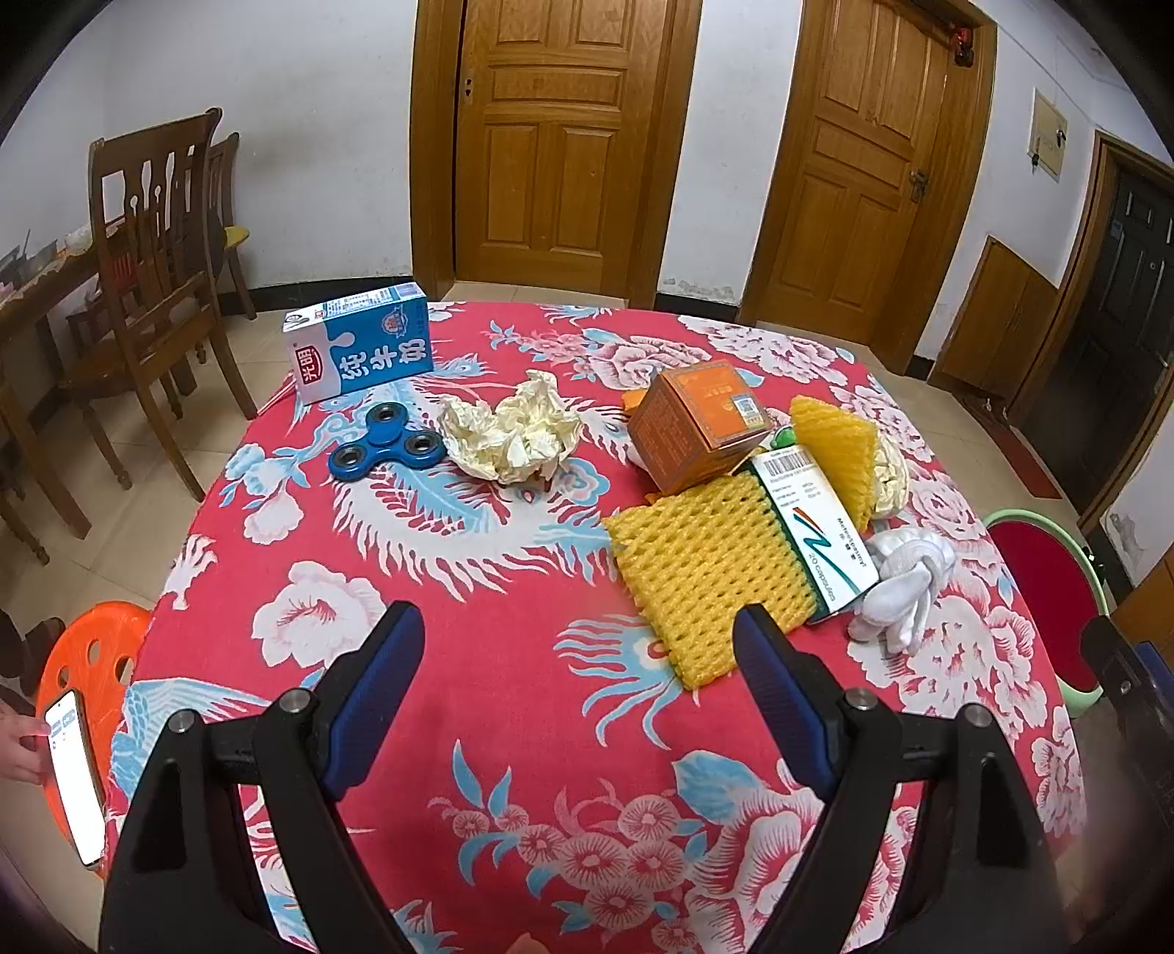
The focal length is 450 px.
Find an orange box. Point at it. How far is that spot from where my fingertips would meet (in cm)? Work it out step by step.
Where the fingertips would meet: pixel (580, 603), depth ≈ 13.1 cm
Orange box: pixel (698, 419), depth ≈ 18.6 cm
Forward = object depth − fingertip depth = 18.6 − 13.1 = 5.5 cm
Right of the fingertips ≈ 5.0 cm
Down from the fingertips ≈ -6.3 cm
Total distance = √(forward² + right² + down²) = √(5.5² + 5.0² + (-6.3)²) = 9.7 cm
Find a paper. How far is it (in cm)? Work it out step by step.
Position in the image: (515, 442)
Opposite edges: (448, 451), (577, 414)
Size in the image = √((577 − 448)² + (451 − 414)²) = 134 px
Real size ≈ 7.3 cm
Depth = focal length × real size ÷ size in the image = 450 × 7.3 ÷ 134 = 24.5 cm
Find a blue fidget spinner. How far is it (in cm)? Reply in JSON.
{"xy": [389, 439], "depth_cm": 25.3}
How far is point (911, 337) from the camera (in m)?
1.665
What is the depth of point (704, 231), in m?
1.469
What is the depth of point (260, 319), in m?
1.637
